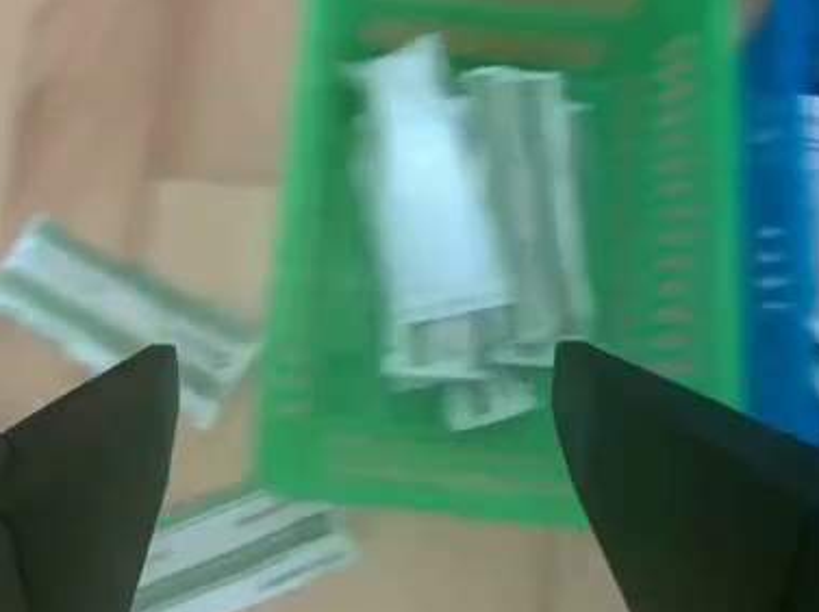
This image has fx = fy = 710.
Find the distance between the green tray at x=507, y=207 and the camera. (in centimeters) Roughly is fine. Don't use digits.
twenty-two centimetres

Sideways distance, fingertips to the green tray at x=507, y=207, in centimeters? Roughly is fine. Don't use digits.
right five centimetres

